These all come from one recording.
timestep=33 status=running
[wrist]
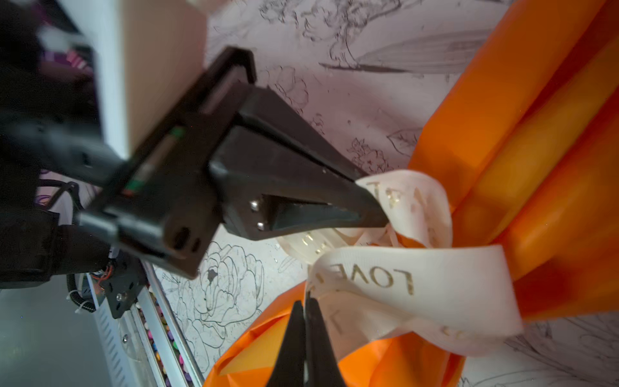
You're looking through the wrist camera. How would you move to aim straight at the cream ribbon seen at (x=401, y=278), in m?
0.037 metres to the right, 0.024 metres up
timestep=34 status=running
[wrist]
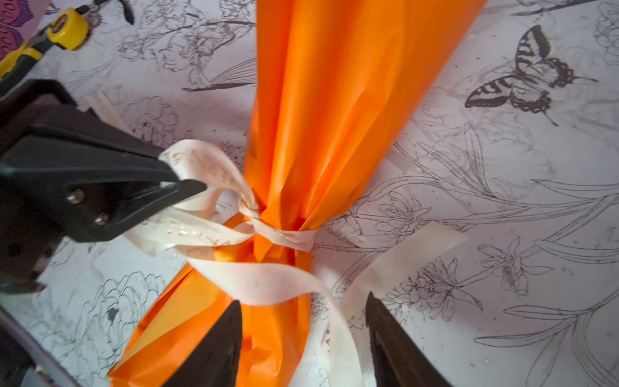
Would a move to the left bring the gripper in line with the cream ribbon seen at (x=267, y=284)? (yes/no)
Yes
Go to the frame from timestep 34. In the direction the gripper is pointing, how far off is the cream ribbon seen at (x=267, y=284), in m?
0.037 metres
